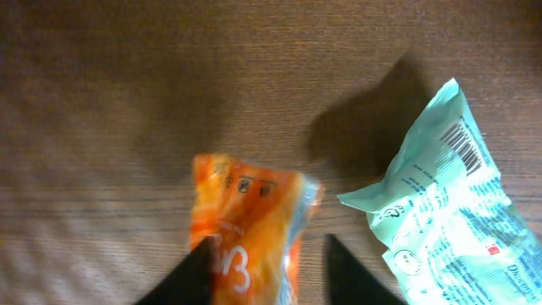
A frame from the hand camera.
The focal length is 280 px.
### If this scene were split into depth-ordered layers for compositing, would the layer for the teal pouch sit below the layer for the orange packet at 257,202?
yes

### Which way, rightward or leftward in the camera's view, must the teal pouch be slid to knock into the orange packet at 257,202?
leftward

### Of the statements the orange packet at 257,202 is nearer or the teal pouch is nearer, regarding closeness to the lens, which one holds?
the orange packet is nearer

### Quick one: tapping the teal pouch to move it farther from the orange packet at 257,202. right or left side, as seen in the image?
left

